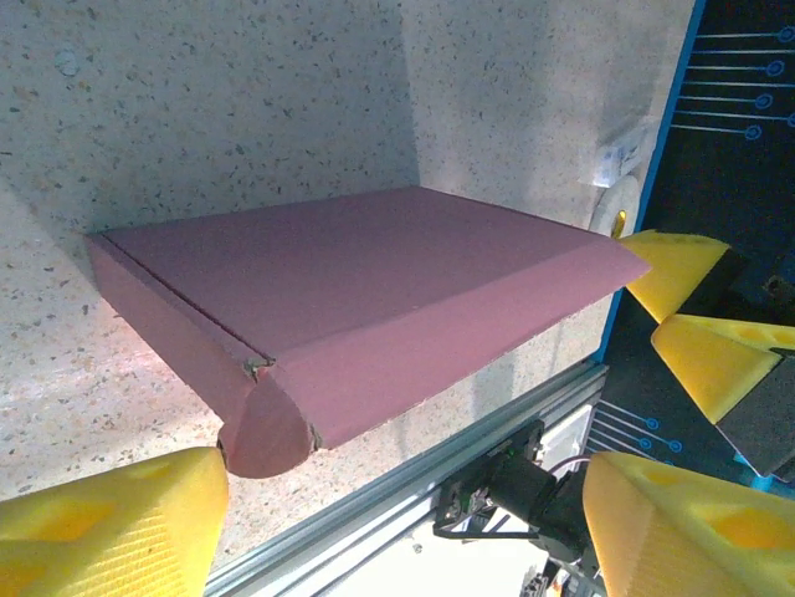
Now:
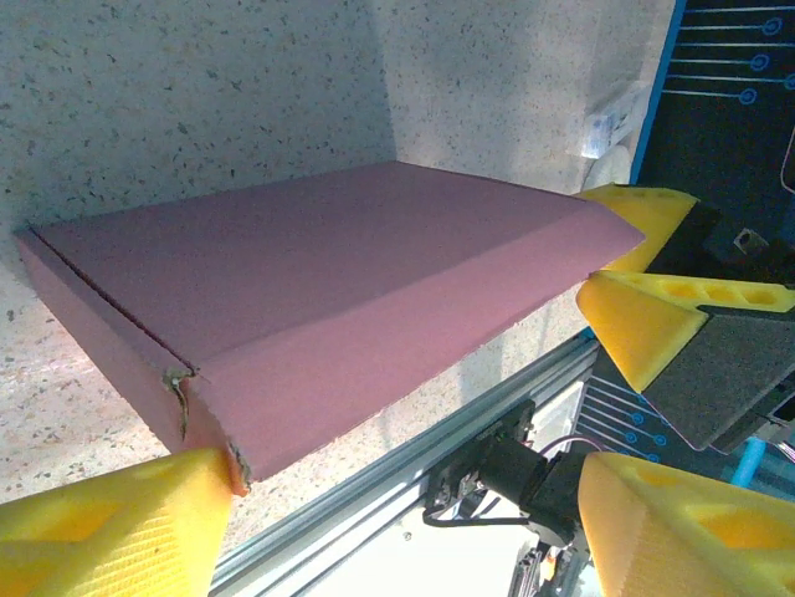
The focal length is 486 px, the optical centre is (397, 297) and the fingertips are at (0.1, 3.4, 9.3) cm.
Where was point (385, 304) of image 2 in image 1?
[427, 313]
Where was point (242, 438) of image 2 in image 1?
[314, 415]
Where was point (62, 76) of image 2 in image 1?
[146, 103]
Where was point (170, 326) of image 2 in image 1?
[244, 324]
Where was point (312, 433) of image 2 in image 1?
[369, 415]
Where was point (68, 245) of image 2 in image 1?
[139, 249]
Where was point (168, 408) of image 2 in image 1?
[243, 392]
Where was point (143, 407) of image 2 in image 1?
[214, 393]
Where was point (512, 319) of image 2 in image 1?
[529, 334]
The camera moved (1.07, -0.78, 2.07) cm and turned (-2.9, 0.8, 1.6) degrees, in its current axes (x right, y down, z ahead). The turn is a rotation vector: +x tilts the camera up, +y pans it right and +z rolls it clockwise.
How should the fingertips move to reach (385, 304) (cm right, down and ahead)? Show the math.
Same point in image 1: (427, 313)
Lens distortion: small
Without the rotation = (427, 313) rotated by (2.9, -0.8, -1.6) degrees = (420, 288)
Shift in x = 420 - 385 = 35 px
Pixels from centre = 420 - 397 = 23 px
Depth = (focal length * move right - pixels from centre * move ahead) / shift = (486 * 1.07 - 23 * 2.07) / 35 = (520.02 - 47.61) / 35 = 472.41 / 35 = 13.5 cm
Right of the camera = (x - centre x) * depth / focal length = (385 - 397) * 13.5 / 486 = -0.3 cm
Down from the camera = (y - centre y) * depth / focal length = (304 - 297) * 13.5 / 486 = 0.2 cm
Offset = (right, down, depth) - fingertips = (-0.3, 0.2, 13.5) - (0.1, 3.4, 9.3) = (-0.4, -3.2, 4.2) cm
Between the fingers? no
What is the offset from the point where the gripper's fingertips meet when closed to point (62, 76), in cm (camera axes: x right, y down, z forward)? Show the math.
Same point in image 1: (146, 103)
Lens distortion: small
Without the rotation = (146, 103) rotated by (2.9, -0.8, -1.6) degrees = (126, 80)
Shift in x = 126 - 62 = 64 px
Pixels from centre = 126 - 397 = -271 px
Depth = (focal length * move right - pixels from centre * move ahead) / shift = (486 * 1.07 - (-271) * 2.07) / 64 = (520.02 - (-560.97)) / 64 = 1080.99 / 64 = 16.9 cm
Right of the camera ≈ -11.8 cm
Down from the camera ≈ -7.8 cm
Offset = (right, down, depth) - fingertips = (-11.8, -7.8, 16.9) - (0.1, 3.4, 9.3) = (-11.9, -11.2, 7.6) cm
Between the fingers? no
